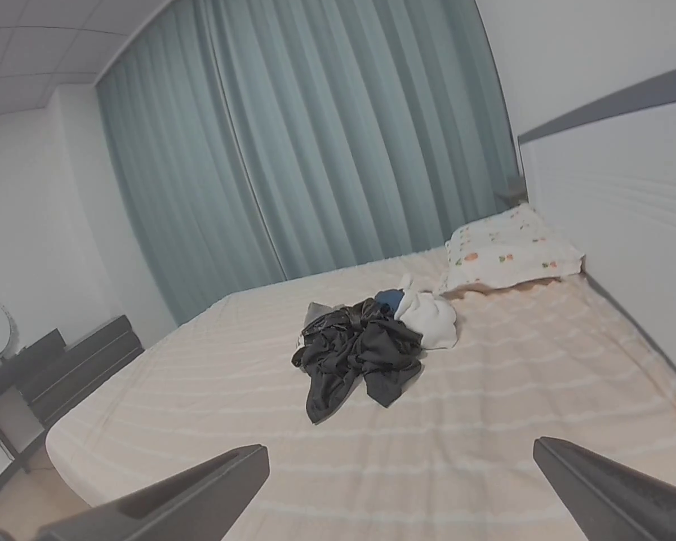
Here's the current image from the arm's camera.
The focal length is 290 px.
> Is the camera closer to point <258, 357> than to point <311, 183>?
Yes
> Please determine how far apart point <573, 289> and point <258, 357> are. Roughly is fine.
Approx. 951 millimeters
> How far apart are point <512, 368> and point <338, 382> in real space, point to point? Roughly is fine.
Approx. 362 millimeters
